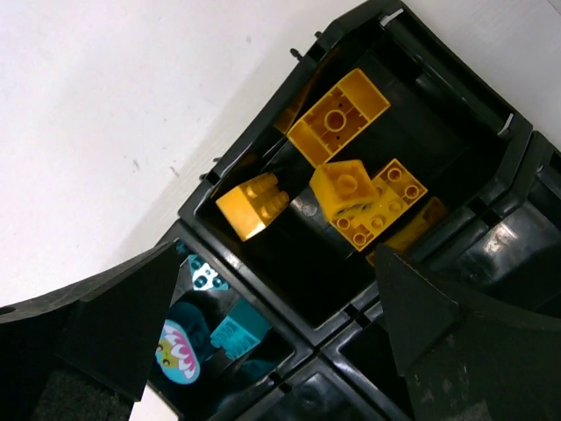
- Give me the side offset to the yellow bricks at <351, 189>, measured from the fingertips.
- 45 mm right.
